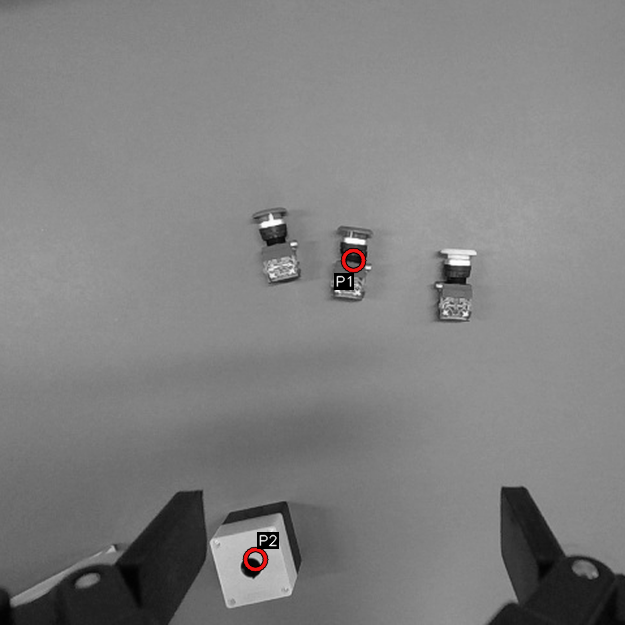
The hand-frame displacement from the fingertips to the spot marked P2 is 123 mm left, 238 mm down and 338 mm forward.
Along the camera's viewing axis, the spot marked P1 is 551 mm out.
